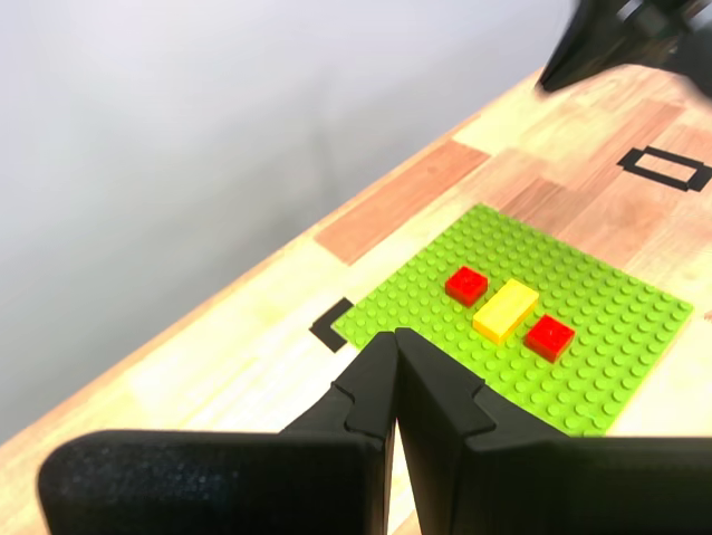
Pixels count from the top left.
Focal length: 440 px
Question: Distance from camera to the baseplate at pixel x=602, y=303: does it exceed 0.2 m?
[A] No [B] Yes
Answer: B

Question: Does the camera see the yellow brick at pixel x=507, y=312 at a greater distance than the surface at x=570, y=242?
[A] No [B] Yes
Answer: A

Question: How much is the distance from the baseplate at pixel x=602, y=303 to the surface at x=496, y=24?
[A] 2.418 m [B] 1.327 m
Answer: B

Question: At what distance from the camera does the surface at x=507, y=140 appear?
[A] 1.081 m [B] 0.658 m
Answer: B

